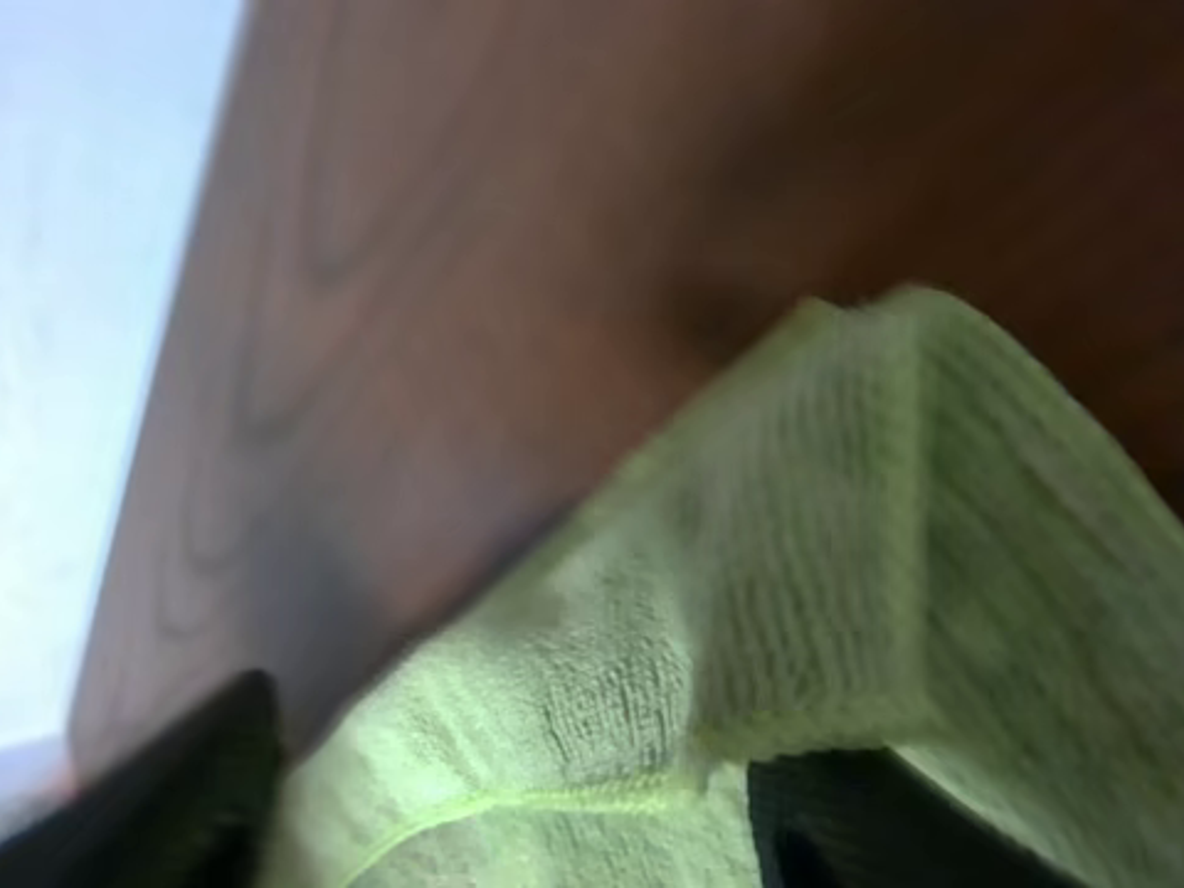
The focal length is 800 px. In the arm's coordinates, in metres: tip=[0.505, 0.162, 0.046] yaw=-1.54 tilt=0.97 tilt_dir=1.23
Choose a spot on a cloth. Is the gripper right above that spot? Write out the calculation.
Cloth: at (950, 563)
Where the gripper would land: (777, 639)
Error right in the image ≈ 0.029 m
Error up in the image ≈ 0.020 m
Image right, in the arm's axes = (cos(yaw), sin(yaw)) = (cos(-1.54), sin(-1.54)) = (0.031, -1.000)
Image up, in the arm's axes = (-sin(yaw), cos(yaw)) = (1.000, 0.031)
Move = error right * image right + error up * image up = 0.029 * (0.031, -1.000) + 0.020 * (1.000, 0.031) = (0.021, -0.028) m
Target = tip + move = (0.505, 0.162) + (0.021, -0.028) = (0.526, 0.134) m
Length of the move = sqrt(0.021^2 + (-0.028)^2) = 0.035 m
Lined up (within 0.02 m)? 0.035 >= 0.02, so no
